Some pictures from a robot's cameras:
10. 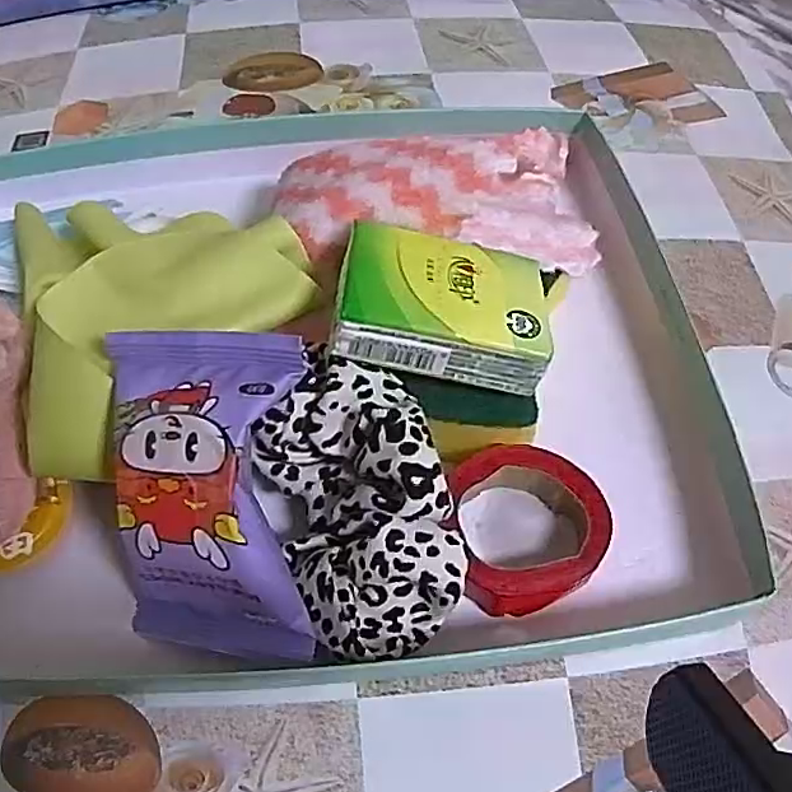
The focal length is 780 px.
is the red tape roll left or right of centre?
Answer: right
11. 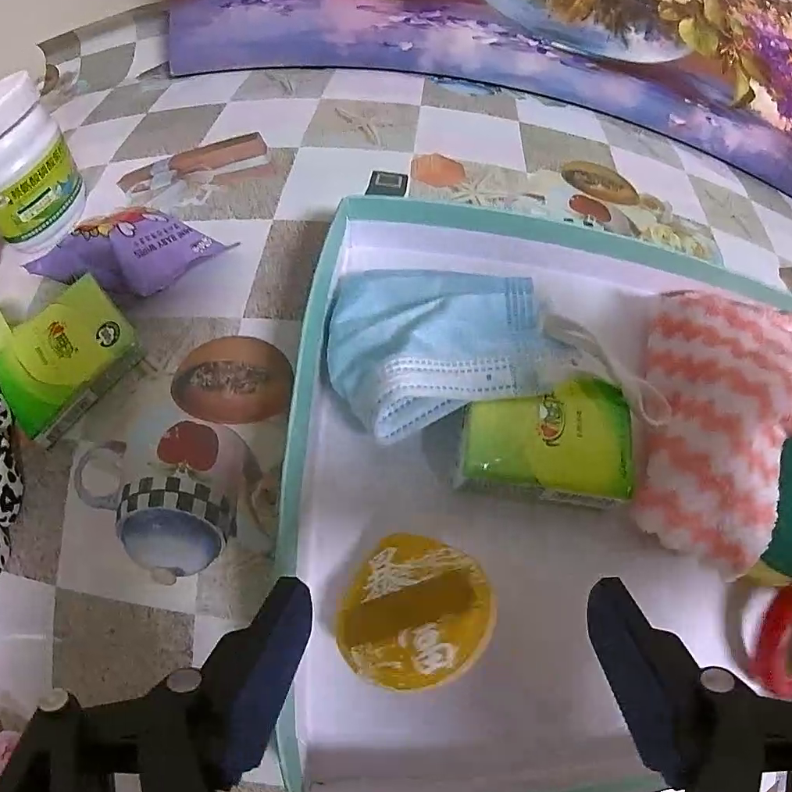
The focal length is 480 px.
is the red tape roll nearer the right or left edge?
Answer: right
